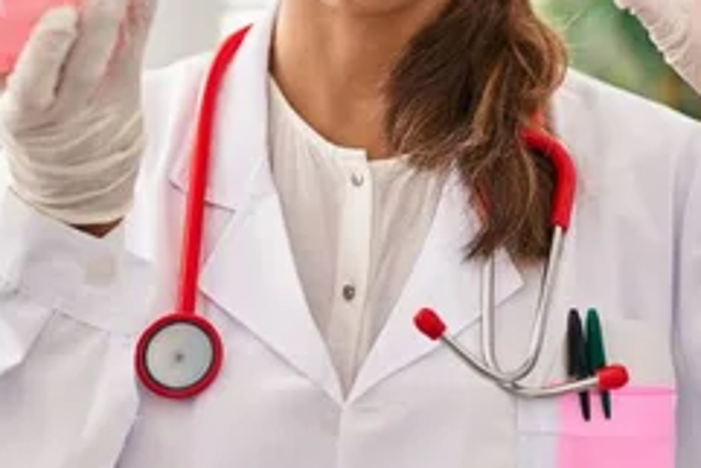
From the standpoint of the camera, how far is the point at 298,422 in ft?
3.76

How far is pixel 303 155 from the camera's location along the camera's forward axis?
1.27 metres

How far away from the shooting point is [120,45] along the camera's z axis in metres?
1.02

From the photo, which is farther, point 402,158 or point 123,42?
point 402,158

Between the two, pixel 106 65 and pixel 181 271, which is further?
pixel 181 271

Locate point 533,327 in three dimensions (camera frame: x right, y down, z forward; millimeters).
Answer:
(138, 70, 1177)

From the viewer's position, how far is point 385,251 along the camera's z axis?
1228 millimetres

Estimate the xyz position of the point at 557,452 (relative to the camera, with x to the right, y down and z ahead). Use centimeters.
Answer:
(15, 16, 115)

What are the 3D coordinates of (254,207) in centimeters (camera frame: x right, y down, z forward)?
(-8, -2, 122)

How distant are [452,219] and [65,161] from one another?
32cm

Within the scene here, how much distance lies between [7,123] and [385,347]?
33 centimetres

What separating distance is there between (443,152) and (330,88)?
0.42ft

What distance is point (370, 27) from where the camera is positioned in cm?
126

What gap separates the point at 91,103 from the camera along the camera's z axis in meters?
1.02

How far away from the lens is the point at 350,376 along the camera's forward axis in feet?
3.85

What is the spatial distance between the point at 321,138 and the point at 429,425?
26cm

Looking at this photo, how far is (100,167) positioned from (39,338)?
141 mm

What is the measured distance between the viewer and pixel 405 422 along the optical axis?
1.15 metres

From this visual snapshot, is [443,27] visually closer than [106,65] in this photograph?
No

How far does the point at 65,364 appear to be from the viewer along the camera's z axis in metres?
1.11

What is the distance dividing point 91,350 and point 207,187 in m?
0.19
